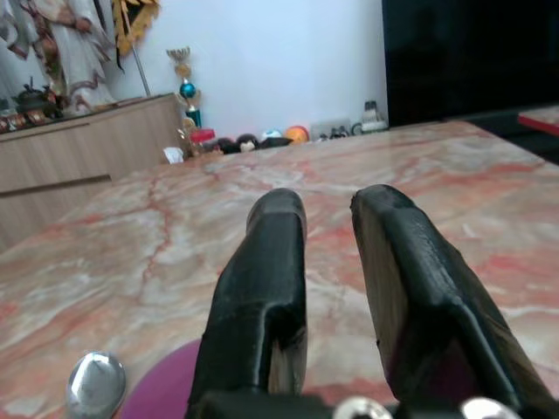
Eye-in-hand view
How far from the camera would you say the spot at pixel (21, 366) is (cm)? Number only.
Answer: 30.6
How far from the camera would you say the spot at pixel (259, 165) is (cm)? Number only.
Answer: 79.7
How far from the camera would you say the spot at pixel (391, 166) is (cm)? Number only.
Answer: 62.4
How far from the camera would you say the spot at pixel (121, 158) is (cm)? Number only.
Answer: 106.8
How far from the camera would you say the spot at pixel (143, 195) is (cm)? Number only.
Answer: 74.6
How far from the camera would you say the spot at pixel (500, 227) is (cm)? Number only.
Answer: 37.3
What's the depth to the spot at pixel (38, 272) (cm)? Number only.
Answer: 47.7
